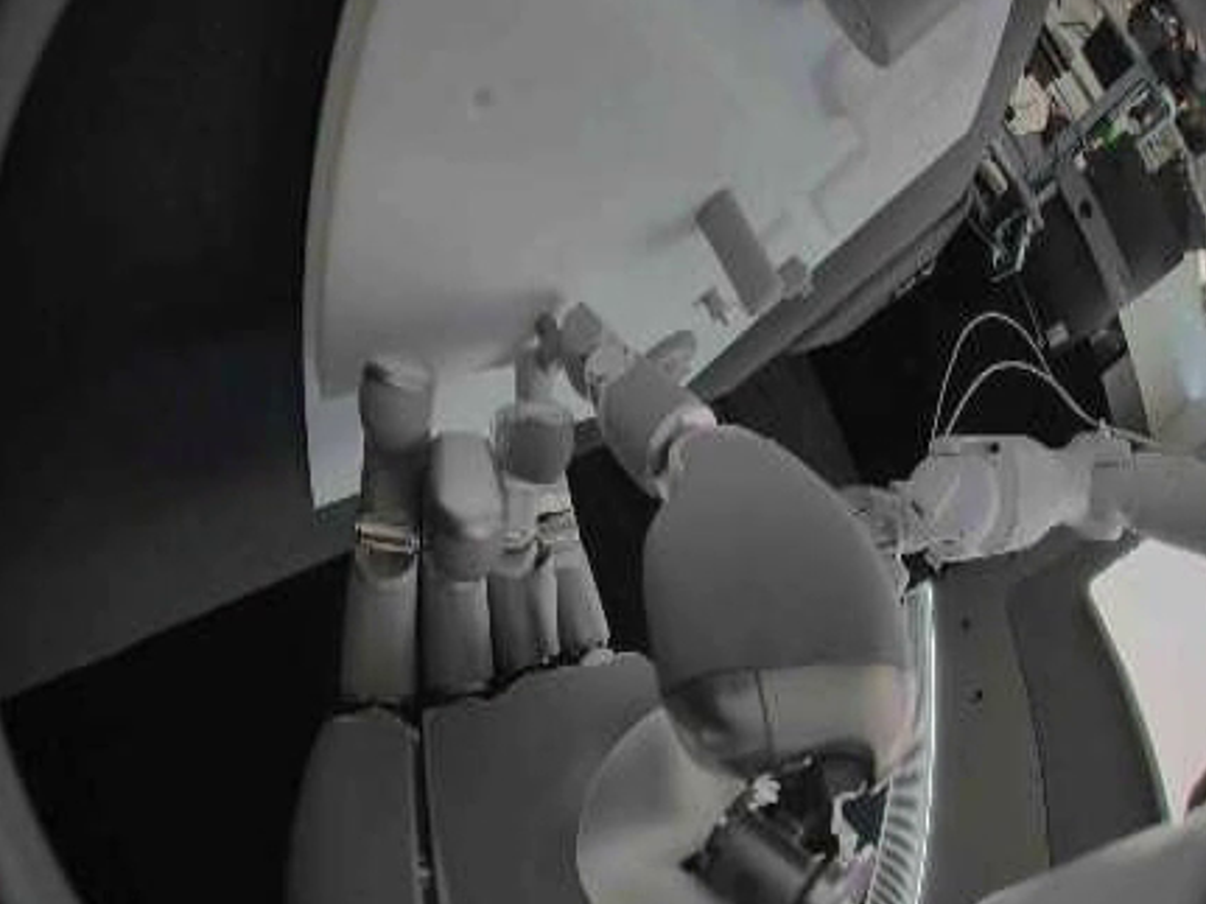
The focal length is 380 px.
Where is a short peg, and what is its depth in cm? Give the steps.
Pixel: (737, 244)
Edge pixels: (708, 197), (770, 306)
Size in the image = √((770 - 708)² + (306 - 197)²) = 125 px
True size ≈ 4.0 cm
Depth = focal length · true size / size in the image = 380 · 4.0 / 125 = 12.2 cm
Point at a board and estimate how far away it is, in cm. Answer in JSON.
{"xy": [569, 54], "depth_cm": 6.0}
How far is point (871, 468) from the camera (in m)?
2.967
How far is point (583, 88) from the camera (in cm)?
6.8
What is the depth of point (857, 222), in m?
0.278
